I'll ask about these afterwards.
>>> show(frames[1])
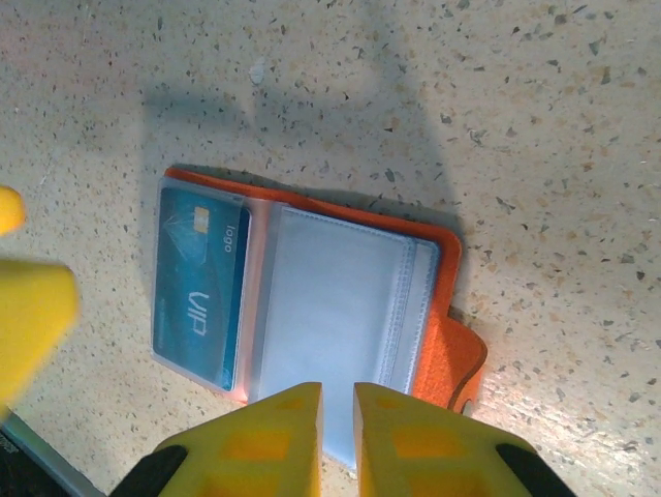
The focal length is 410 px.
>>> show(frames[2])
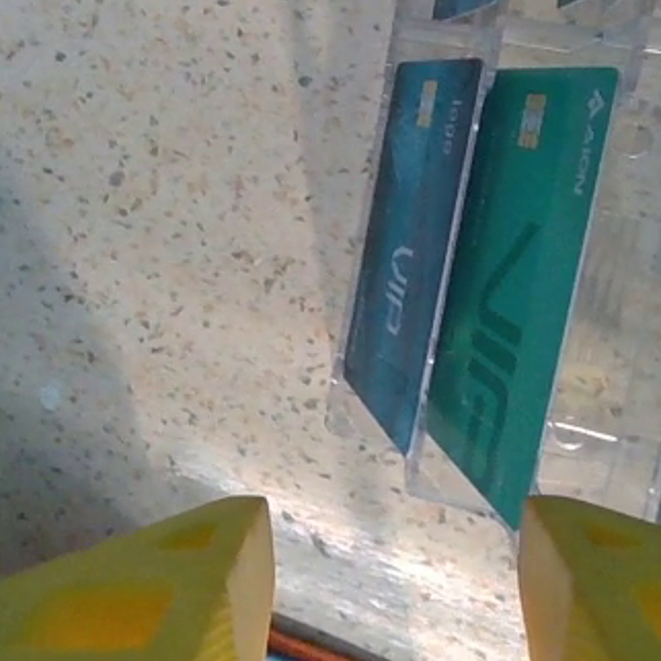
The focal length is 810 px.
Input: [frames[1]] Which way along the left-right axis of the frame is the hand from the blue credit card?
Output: Right.
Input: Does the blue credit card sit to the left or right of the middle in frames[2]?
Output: Right.
